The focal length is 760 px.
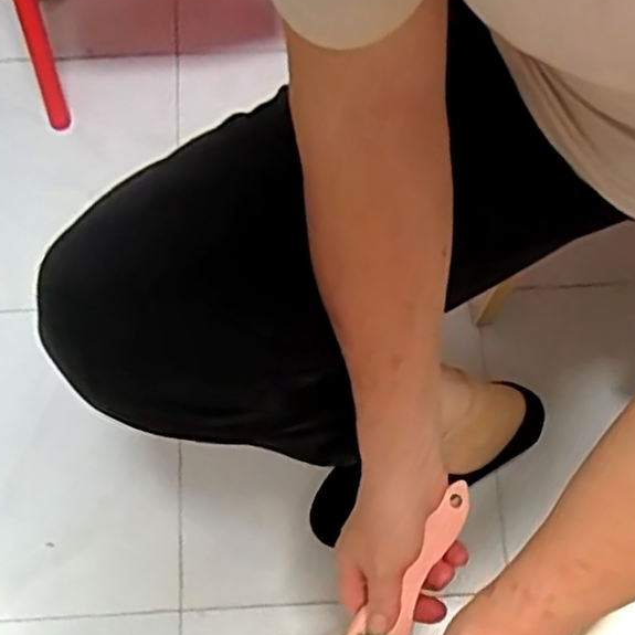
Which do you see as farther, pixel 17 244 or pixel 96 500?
pixel 17 244

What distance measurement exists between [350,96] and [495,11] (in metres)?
0.09

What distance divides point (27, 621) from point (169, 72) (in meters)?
0.58

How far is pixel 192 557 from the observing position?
0.67 m

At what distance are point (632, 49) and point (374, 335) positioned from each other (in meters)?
0.18

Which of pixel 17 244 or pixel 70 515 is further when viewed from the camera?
pixel 17 244

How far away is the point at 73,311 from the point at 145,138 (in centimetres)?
50.7

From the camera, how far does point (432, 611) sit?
1.510ft

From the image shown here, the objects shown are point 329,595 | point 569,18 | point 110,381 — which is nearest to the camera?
point 569,18

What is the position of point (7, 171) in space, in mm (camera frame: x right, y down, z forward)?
(-324, -148, 828)

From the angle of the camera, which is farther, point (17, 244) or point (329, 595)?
point (17, 244)

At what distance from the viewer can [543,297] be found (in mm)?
755

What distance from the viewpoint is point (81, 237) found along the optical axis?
399mm

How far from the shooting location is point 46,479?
708 mm

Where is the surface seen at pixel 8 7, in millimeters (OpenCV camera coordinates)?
(-366, -362, 967)

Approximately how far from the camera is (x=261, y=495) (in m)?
0.69

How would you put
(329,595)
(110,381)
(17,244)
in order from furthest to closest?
(17,244), (329,595), (110,381)

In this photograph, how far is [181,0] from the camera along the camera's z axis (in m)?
0.90

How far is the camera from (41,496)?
701mm

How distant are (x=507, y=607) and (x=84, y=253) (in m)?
0.27

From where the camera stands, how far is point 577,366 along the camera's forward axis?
739mm

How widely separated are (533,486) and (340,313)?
40.8 centimetres

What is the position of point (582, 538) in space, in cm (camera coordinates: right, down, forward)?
(10.6, 8.9, 29.1)
